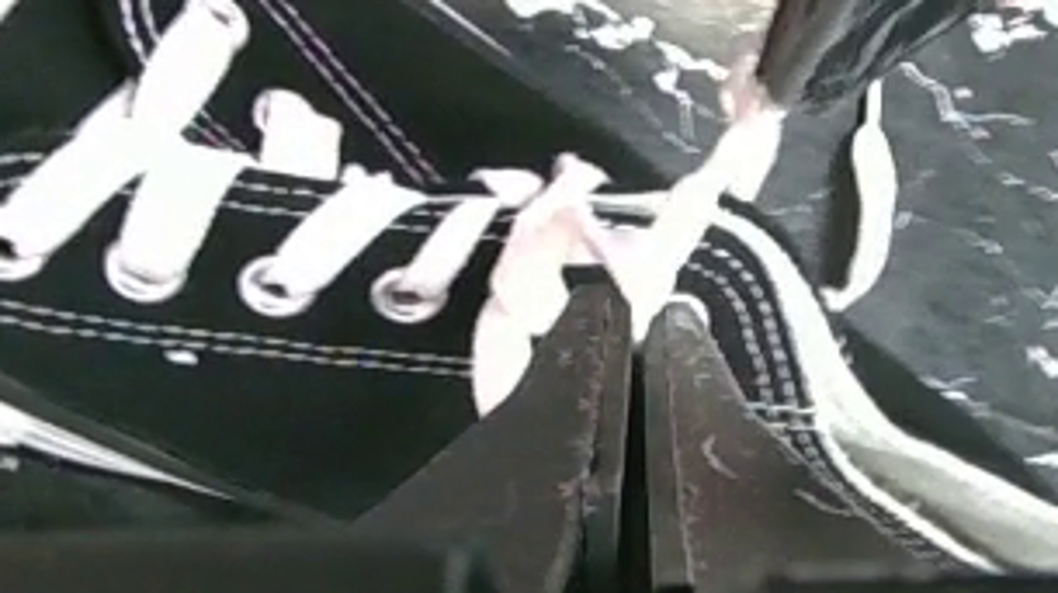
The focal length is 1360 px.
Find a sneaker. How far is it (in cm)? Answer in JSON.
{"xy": [43, 119], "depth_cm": 17.4}
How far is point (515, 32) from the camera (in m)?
0.246
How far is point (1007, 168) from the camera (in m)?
0.281
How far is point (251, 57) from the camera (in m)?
0.193
